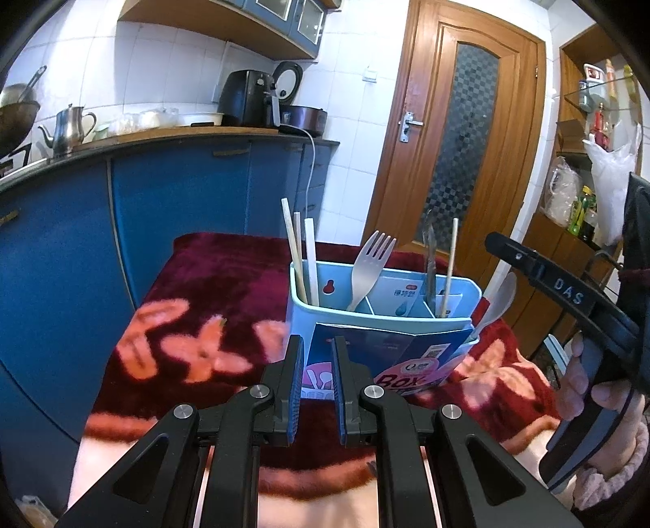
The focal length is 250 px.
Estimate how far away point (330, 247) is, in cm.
49.3
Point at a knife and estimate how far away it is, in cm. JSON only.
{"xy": [430, 260], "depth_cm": 21.0}
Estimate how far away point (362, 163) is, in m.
1.327
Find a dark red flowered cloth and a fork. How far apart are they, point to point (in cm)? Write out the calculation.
Dark red flowered cloth: at (211, 284), depth ≈ 32.9 cm
Fork: at (372, 268), depth ≈ 21.1 cm
Gap across the image ≈ 19.7 cm
Depth gap = 32.9 - 21.1 = 11.8 cm
Straight-line distance = sqrt(gap across the image^2 + depth gap^2) = sqrt(19.7^2 + 11.8^2) = 23.0 cm
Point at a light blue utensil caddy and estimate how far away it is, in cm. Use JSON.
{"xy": [382, 321], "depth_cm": 15.9}
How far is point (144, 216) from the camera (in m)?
0.441
